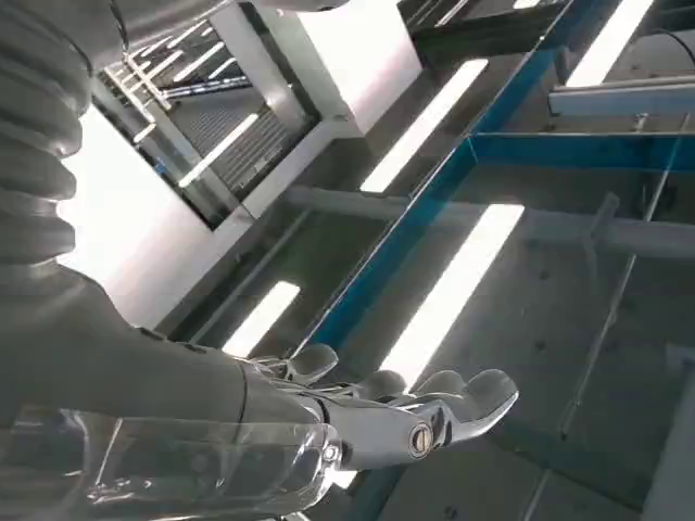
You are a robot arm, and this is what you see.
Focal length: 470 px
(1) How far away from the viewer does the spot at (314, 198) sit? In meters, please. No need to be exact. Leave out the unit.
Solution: 3.66
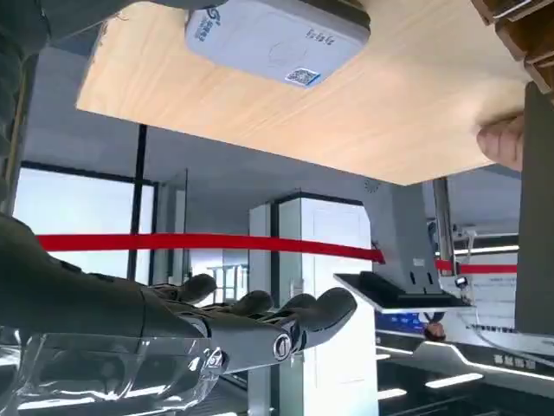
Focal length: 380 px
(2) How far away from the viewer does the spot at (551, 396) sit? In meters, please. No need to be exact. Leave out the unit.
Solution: 5.64
